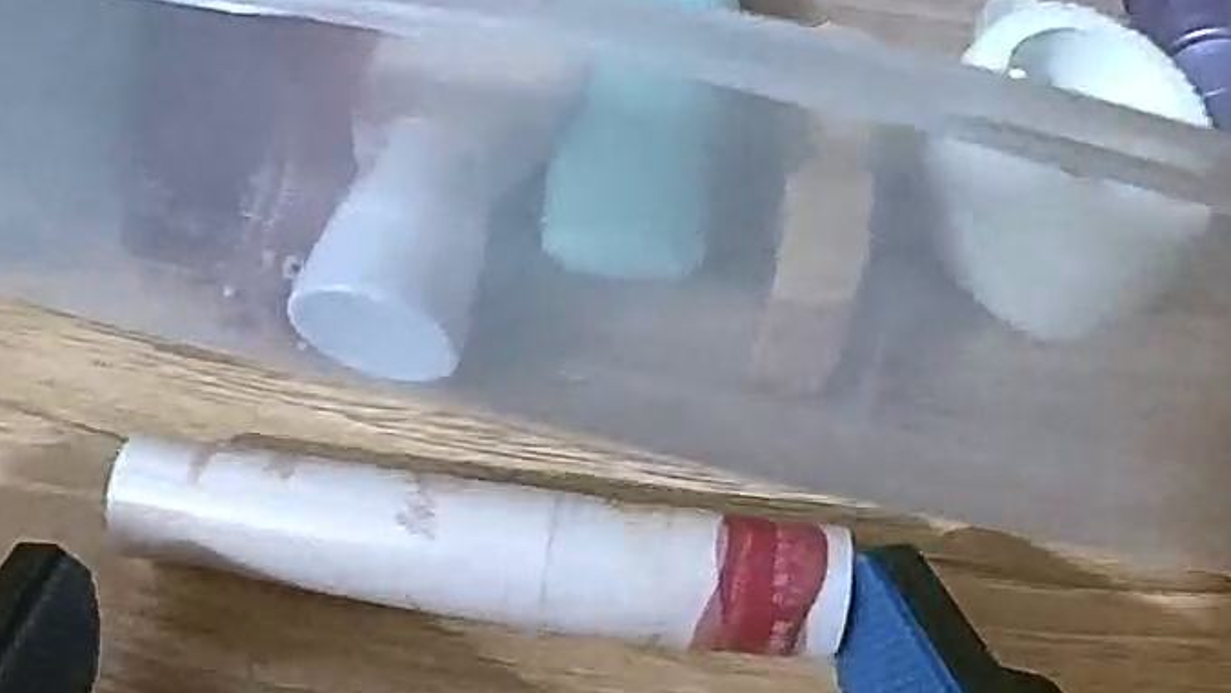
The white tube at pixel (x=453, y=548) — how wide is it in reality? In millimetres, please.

14

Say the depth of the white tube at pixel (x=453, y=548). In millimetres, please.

114

